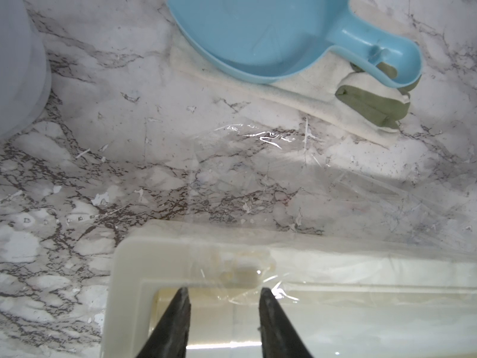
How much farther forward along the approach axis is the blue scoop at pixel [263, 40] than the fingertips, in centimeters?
14.7 cm
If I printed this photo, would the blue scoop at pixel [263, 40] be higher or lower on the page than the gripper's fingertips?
Higher
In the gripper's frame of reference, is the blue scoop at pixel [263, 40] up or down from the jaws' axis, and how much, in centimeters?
Up by 11.3 cm
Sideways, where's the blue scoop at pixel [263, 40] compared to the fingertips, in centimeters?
Right by 3.7 cm
